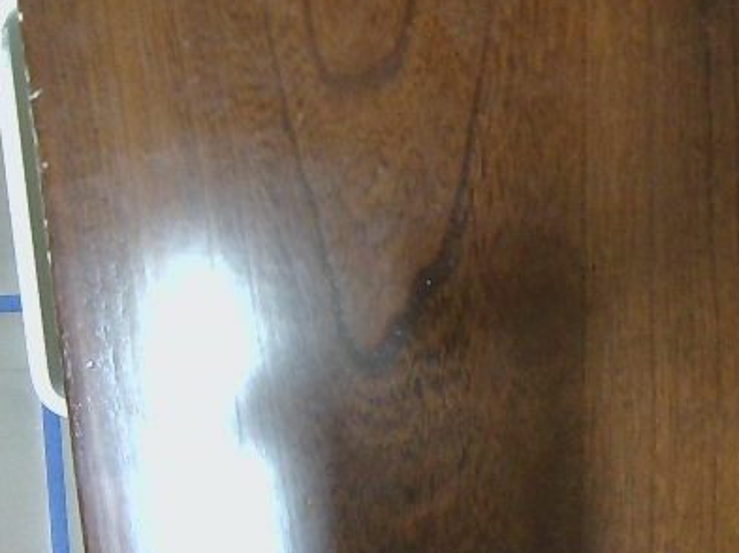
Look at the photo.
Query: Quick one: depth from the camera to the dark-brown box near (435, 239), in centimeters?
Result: Close to 28.1cm.
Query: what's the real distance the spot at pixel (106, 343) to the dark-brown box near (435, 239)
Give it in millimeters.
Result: It comes to 112mm.
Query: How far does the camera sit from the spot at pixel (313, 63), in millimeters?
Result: I'd say 277mm.
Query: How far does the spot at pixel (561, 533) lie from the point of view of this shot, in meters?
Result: About 0.288m.
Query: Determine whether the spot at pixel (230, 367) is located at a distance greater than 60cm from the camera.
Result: No.
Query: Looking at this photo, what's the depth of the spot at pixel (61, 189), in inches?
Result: That's 11.2in.
